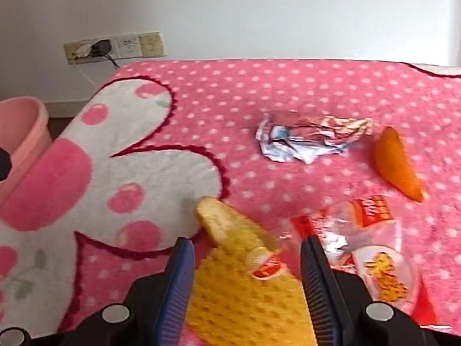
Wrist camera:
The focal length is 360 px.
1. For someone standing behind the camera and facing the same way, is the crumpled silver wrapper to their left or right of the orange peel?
left
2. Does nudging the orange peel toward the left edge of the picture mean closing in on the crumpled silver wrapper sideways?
yes
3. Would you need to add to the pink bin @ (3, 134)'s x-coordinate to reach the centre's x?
yes
